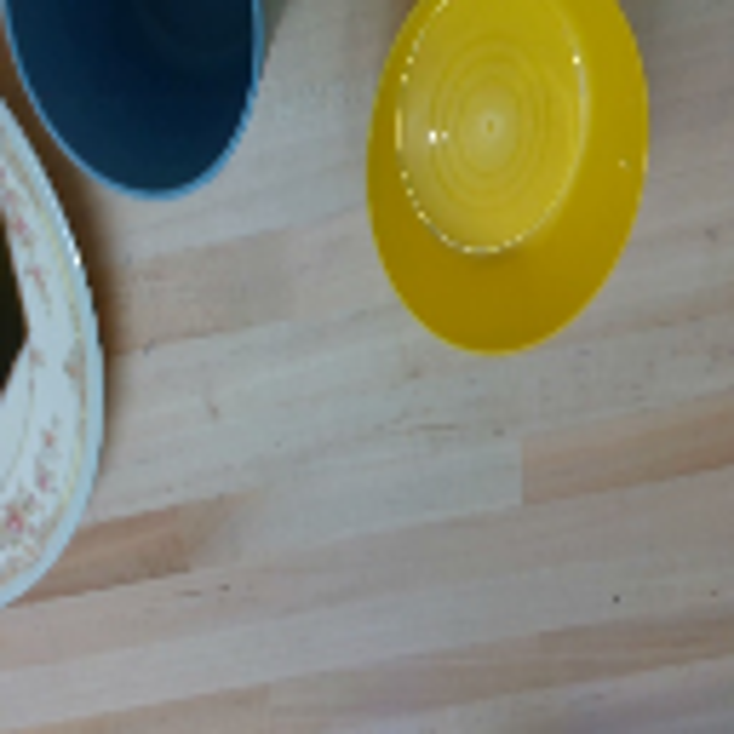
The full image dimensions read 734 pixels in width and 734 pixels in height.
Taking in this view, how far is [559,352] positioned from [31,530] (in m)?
0.295

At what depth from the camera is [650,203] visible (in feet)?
1.123

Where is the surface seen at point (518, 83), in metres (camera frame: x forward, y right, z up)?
(0.329, 0.070, 0.097)

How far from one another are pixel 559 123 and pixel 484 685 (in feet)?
0.826

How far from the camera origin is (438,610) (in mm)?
415

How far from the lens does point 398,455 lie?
383 mm

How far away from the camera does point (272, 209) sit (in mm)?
341

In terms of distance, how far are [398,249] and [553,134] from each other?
8.5 centimetres

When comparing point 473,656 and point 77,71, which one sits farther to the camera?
point 473,656

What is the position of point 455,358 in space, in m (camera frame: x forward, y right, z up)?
(0.366, 0.045, 0.003)

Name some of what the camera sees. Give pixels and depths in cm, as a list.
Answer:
- blue cup [140, 88]: 30.6 cm
- round white plate [43, 375]: 37.1 cm
- yellow pan [507, 157]: 33.8 cm

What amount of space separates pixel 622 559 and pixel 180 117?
0.293 meters

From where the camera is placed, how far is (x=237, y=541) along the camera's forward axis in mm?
402

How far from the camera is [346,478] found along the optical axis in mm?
388

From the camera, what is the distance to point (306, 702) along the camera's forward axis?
439mm

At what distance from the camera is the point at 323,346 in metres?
0.364
